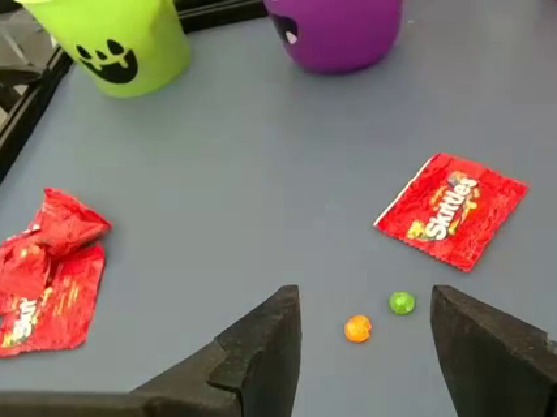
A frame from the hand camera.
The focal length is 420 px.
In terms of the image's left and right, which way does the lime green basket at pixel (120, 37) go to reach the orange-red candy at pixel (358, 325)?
right
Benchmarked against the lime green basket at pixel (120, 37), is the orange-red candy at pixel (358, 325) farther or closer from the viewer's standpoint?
closer
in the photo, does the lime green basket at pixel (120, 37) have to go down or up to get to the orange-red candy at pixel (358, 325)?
down
